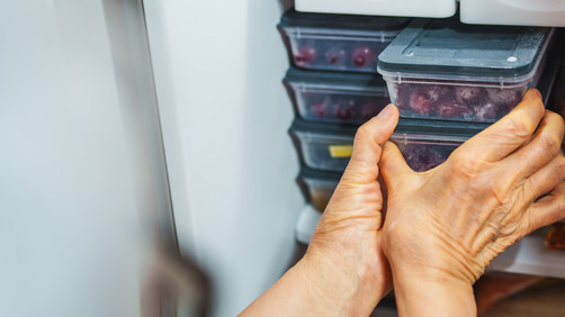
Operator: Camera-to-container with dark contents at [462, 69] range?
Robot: ~72 cm
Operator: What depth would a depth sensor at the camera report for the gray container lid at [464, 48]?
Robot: ~75 cm
